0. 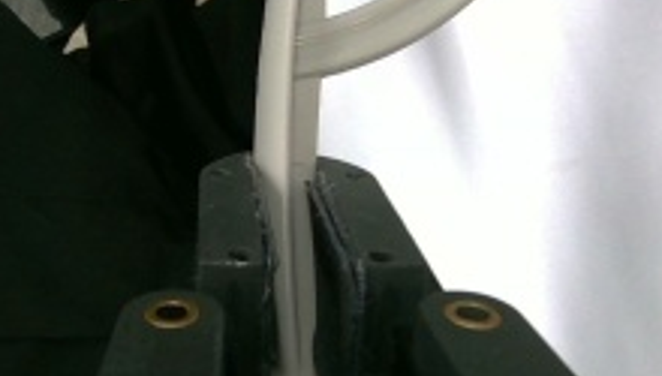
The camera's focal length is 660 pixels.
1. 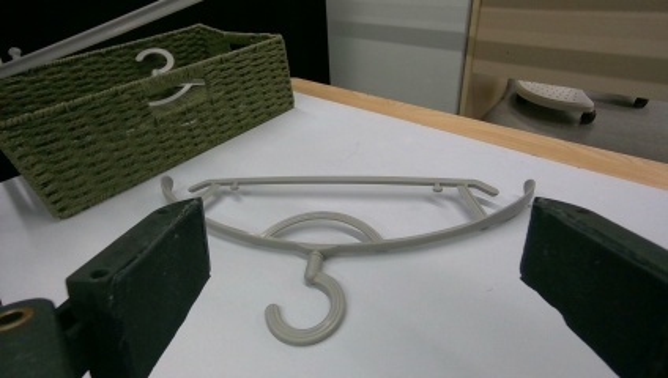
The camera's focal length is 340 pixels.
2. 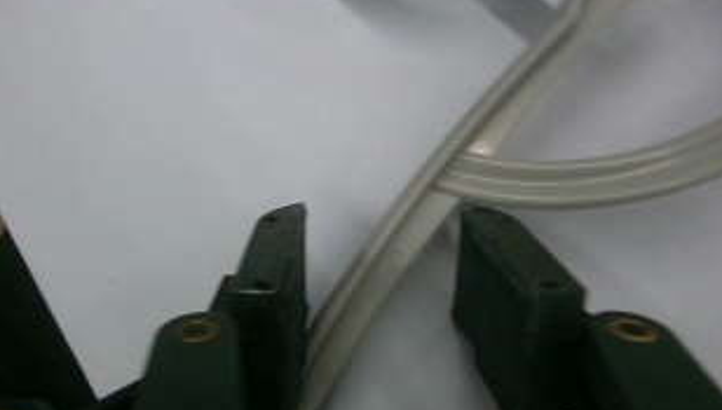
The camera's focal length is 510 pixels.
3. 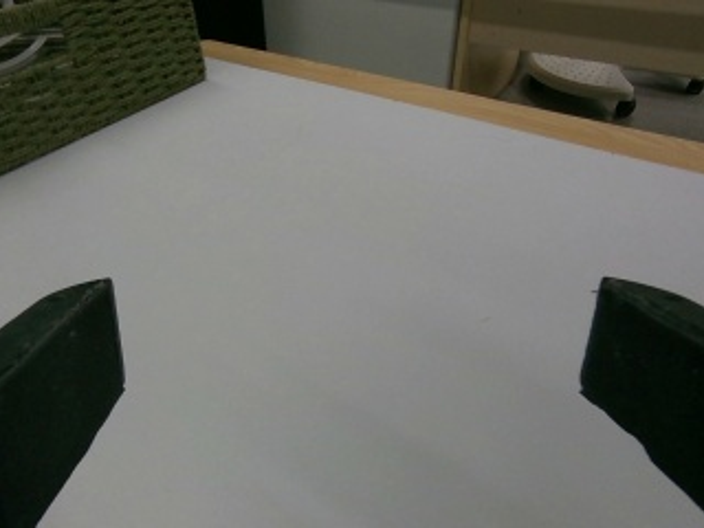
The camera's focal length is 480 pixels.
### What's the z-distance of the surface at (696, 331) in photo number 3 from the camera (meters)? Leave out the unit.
0.076

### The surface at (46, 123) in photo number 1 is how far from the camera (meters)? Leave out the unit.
0.358

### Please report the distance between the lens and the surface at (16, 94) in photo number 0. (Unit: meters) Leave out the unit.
0.280

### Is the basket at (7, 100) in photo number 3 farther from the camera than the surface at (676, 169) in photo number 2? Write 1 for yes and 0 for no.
1

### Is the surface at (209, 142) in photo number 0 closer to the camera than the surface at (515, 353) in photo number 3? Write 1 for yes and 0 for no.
0

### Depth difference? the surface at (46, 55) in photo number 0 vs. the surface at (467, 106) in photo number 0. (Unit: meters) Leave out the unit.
0.100

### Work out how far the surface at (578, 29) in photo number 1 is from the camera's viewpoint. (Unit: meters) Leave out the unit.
1.133

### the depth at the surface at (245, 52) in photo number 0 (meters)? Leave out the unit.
0.330

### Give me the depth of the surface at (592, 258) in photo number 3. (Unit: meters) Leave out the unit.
0.310

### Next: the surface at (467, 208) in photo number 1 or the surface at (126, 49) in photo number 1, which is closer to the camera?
surface at (467, 208) in photo number 1

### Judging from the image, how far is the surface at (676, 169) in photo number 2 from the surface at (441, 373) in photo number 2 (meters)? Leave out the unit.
0.058

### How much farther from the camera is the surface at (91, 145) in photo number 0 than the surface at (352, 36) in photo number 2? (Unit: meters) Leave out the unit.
0.139

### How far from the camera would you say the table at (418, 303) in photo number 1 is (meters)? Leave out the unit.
0.270

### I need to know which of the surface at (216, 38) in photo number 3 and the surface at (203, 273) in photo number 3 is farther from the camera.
surface at (216, 38) in photo number 3

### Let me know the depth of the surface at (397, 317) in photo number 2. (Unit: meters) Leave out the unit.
0.110

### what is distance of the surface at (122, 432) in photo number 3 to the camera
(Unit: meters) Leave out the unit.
0.221

